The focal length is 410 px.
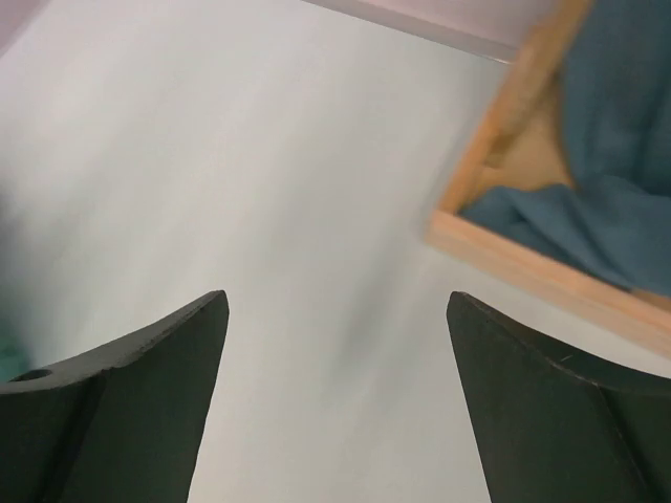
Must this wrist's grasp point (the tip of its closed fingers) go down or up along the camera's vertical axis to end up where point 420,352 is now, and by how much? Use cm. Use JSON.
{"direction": "down", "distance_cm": 6.6}

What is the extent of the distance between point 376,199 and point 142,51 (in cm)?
34.2

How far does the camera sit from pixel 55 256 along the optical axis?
409mm

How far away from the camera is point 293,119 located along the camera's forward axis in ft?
1.418

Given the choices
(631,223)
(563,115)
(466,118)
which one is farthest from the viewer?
(466,118)

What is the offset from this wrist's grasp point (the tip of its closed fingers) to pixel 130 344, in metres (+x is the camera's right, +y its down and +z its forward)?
(-0.049, 0.005, -0.052)

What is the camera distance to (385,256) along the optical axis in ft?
1.233

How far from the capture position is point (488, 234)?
32.4 cm

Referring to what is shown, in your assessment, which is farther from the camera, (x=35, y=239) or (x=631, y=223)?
(x=35, y=239)

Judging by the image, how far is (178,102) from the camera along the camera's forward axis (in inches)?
17.86

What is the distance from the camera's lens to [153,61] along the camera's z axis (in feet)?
1.562

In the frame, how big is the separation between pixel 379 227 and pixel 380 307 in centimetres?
7.5

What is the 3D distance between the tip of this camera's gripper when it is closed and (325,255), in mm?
233

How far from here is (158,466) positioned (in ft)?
0.315

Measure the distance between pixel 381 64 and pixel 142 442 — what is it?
1.454 feet

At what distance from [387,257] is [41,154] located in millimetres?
399

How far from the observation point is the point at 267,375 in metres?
0.353

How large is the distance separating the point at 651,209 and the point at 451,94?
212mm

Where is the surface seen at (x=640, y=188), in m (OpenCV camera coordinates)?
(0.244, -0.054, 0.330)

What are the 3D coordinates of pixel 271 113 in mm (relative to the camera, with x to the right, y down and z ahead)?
(-74, -150, 437)

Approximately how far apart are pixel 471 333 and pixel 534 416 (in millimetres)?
43

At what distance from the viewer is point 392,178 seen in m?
0.400

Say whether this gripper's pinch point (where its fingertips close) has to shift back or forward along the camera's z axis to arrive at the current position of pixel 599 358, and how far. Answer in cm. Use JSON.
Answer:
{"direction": "back", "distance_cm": 6.3}

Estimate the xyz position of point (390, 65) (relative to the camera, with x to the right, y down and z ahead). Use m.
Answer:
(0.055, -0.205, 0.443)

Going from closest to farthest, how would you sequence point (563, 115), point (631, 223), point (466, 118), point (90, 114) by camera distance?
point (631, 223)
point (563, 115)
point (466, 118)
point (90, 114)

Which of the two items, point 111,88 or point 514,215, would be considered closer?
point 514,215

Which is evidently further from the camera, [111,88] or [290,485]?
[111,88]
